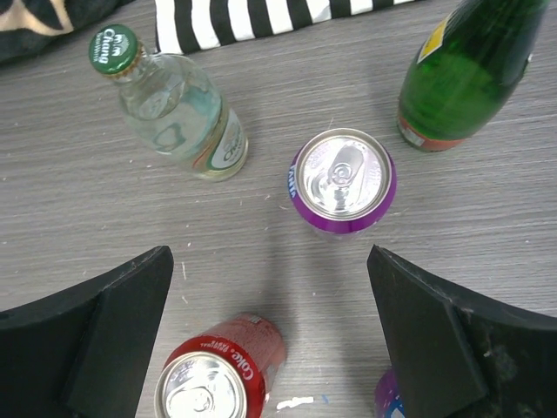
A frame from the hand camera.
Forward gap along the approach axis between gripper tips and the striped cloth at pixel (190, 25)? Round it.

About 27 centimeters, forward only.

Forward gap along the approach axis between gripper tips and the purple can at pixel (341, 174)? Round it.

About 6 centimeters, forward only.

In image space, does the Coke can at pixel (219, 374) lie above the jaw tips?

No.

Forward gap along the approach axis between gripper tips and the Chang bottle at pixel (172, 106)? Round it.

About 10 centimeters, forward only.

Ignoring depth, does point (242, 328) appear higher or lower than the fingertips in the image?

In the image, point (242, 328) appears lower than the fingertips.

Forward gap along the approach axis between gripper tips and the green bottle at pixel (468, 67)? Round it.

About 10 centimeters, forward only.

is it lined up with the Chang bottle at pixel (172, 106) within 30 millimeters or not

No

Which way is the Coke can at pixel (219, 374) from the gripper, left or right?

I'm going with left.

